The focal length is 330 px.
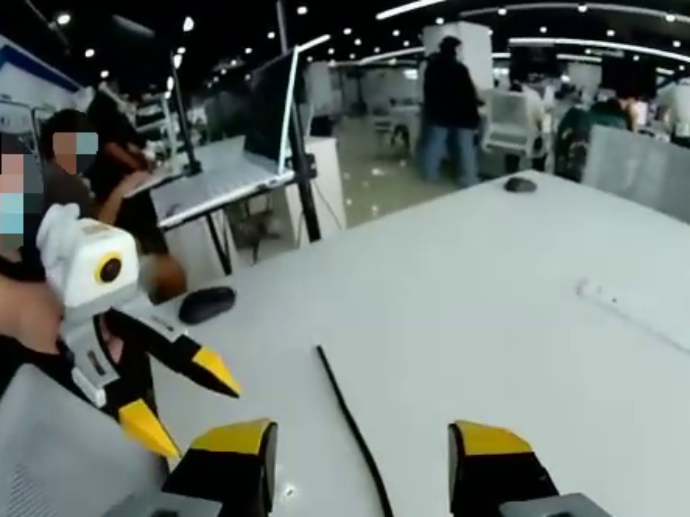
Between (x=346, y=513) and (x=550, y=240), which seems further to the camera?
(x=550, y=240)

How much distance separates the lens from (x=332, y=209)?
214.9 cm

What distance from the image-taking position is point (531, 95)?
232.2cm

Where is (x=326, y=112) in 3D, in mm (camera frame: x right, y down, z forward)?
(-297, -2285, 4813)

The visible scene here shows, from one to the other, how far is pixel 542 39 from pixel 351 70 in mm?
3121

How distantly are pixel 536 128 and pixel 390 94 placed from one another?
2930 millimetres

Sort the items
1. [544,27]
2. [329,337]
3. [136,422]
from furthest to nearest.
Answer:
[544,27] → [329,337] → [136,422]

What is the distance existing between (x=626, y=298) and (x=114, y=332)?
0.652 meters

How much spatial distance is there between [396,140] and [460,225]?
13.438 ft

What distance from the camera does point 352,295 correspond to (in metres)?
0.494

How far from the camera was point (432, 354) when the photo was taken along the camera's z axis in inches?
14.39

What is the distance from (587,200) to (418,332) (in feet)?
2.402

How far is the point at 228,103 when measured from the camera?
13.556 feet

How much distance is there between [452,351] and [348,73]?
17.416ft

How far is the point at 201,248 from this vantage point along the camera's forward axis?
1.696 meters

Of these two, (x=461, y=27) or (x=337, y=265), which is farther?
(x=461, y=27)

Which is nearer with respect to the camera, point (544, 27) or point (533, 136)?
point (533, 136)

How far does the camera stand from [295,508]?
0.716ft

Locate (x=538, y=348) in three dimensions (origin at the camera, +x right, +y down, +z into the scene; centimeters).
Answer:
(23.3, 10.7, 33.9)

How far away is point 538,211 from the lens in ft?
2.291

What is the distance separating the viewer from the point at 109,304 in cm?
21.3

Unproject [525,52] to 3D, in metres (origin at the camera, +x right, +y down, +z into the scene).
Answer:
(1.927, -2.237, 2.638)

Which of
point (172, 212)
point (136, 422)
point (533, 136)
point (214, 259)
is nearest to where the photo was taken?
point (136, 422)
